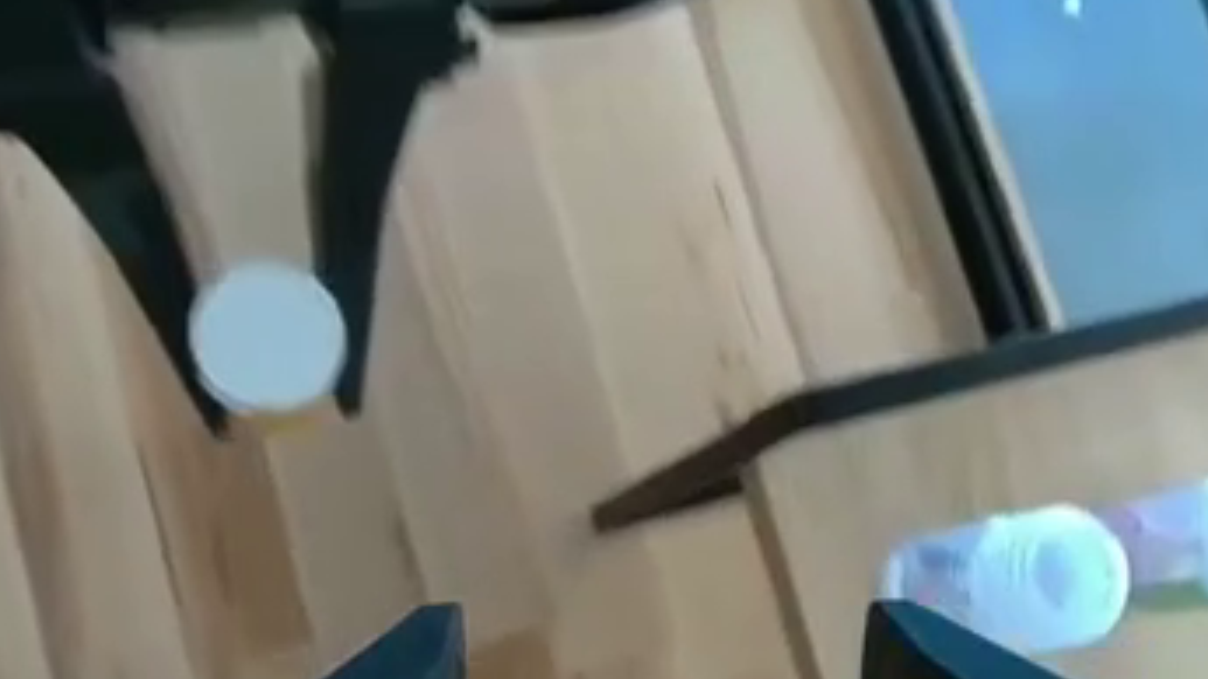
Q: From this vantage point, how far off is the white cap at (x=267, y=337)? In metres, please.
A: Around 0.189 m.
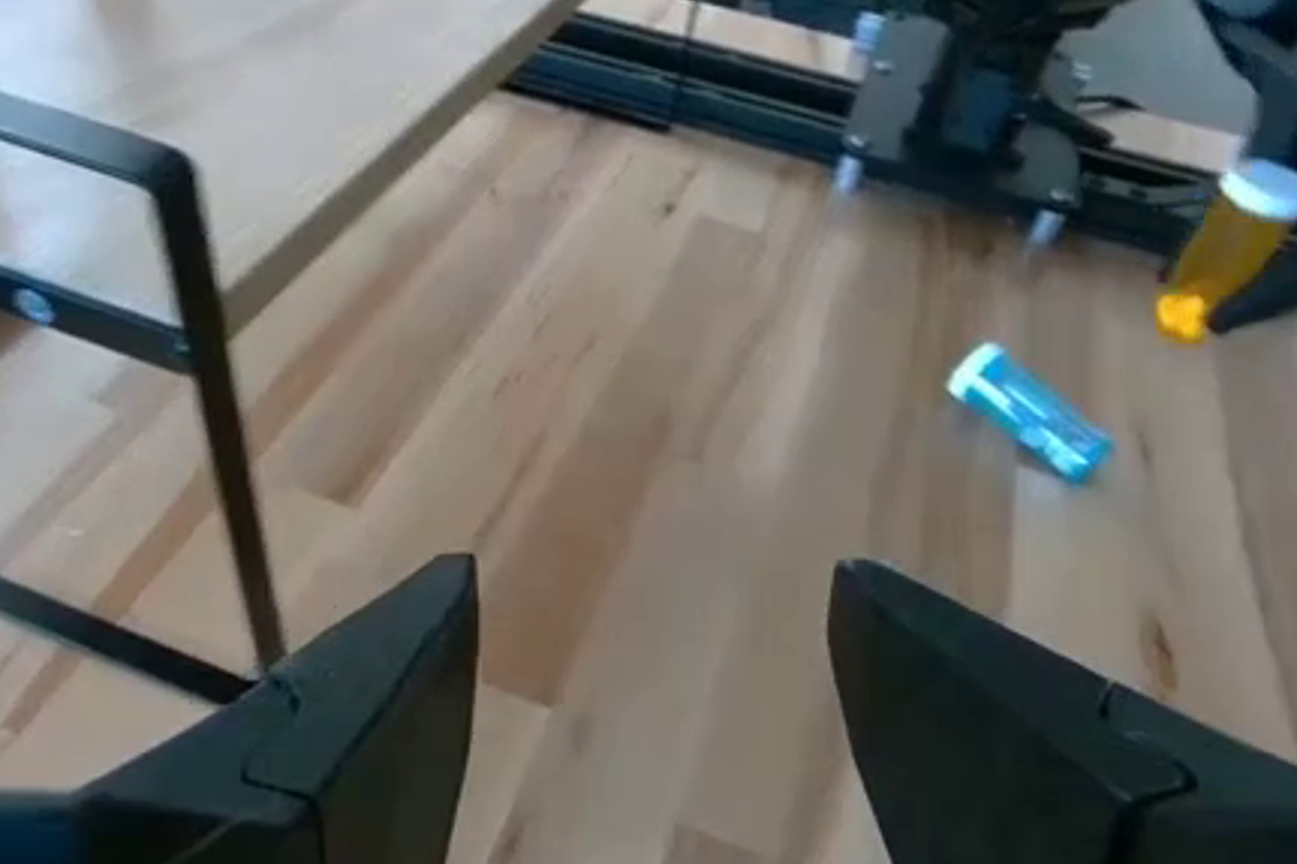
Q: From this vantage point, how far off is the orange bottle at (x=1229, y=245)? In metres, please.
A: Around 0.307 m.
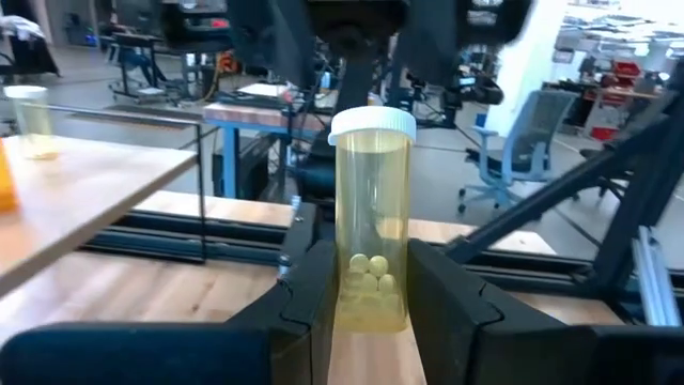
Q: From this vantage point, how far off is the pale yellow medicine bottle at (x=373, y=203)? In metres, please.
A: Around 0.103 m.
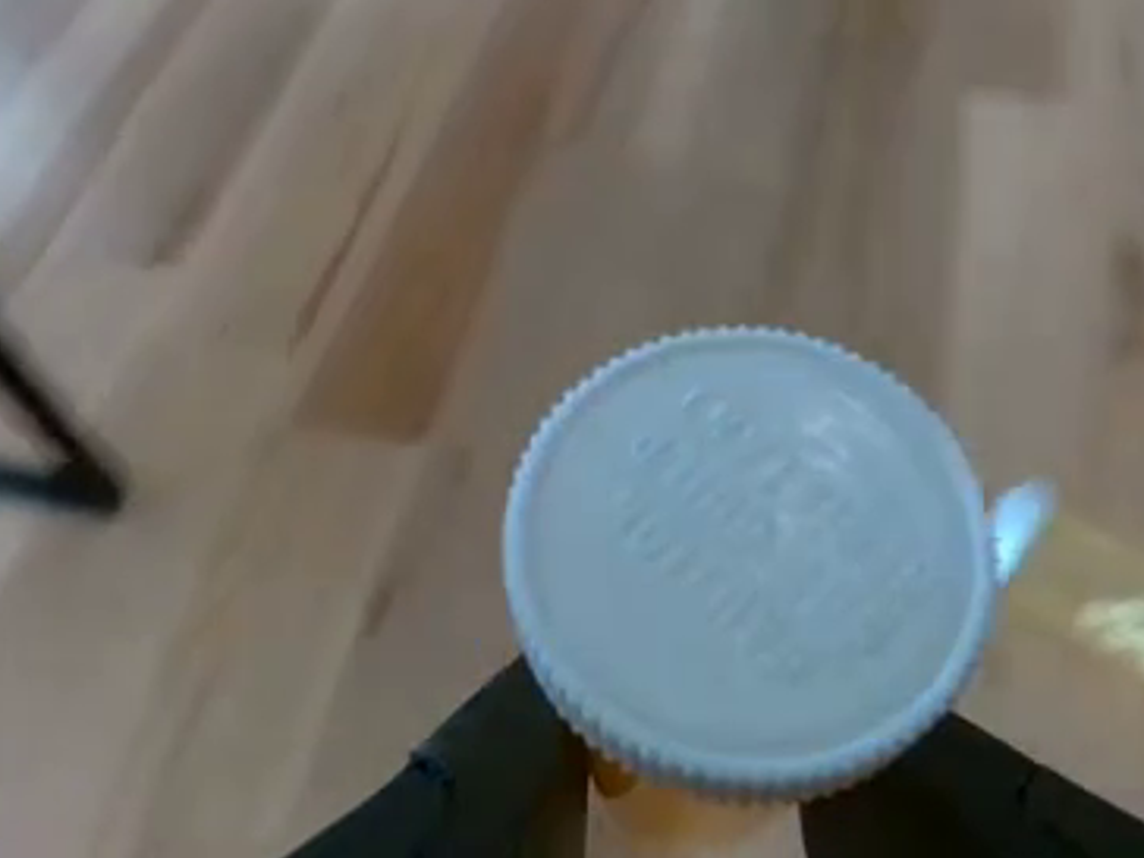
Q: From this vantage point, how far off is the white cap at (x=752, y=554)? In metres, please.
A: Around 0.066 m.
